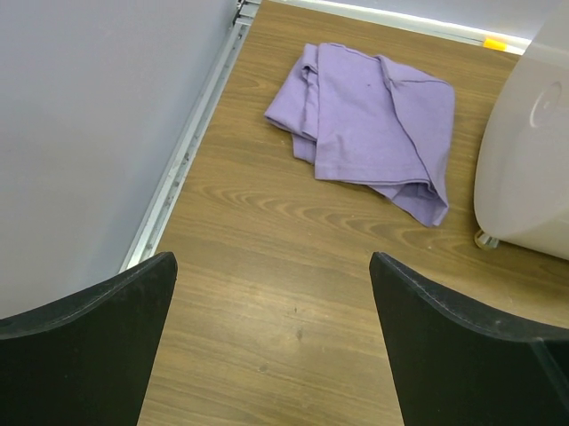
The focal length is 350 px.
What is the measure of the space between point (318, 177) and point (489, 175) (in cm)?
17.9

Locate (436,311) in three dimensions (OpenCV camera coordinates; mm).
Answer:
(38, 24, 86)

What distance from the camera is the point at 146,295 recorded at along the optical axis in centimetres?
11.9

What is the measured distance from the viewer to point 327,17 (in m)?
0.504

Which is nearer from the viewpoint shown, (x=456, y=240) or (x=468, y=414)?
(x=468, y=414)

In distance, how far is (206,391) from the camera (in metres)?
0.327

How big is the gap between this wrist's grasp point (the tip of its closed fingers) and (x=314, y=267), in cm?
22.8

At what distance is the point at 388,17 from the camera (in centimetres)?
51.7

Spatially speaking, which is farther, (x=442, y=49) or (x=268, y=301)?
(x=442, y=49)

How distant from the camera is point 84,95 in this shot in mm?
288

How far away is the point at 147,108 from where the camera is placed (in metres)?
0.385

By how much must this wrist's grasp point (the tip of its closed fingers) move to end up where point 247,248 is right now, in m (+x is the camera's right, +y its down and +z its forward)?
(-0.036, 0.015, 0.229)

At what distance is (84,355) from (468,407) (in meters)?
0.088

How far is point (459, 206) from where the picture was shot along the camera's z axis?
0.400 meters

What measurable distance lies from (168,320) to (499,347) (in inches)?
13.32

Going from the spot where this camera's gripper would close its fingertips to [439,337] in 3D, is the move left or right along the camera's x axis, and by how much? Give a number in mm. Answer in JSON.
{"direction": "right", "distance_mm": 44}

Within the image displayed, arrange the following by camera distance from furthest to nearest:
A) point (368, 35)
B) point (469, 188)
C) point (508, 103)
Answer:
point (368, 35)
point (469, 188)
point (508, 103)

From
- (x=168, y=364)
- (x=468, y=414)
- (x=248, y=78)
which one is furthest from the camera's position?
(x=248, y=78)

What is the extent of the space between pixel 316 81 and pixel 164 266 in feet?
1.145

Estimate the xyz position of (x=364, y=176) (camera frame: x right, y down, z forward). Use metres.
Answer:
(0.086, -0.045, 0.384)

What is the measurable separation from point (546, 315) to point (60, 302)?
16.97 inches

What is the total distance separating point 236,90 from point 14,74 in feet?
0.869

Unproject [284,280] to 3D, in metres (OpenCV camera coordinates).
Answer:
(-0.003, 0.067, 0.366)

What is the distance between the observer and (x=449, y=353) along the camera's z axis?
0.080 m

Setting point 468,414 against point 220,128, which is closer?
point 468,414

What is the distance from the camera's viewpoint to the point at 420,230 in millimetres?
389

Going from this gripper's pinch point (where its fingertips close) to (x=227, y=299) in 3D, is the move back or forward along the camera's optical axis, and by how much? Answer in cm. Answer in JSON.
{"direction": "forward", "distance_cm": 20.9}
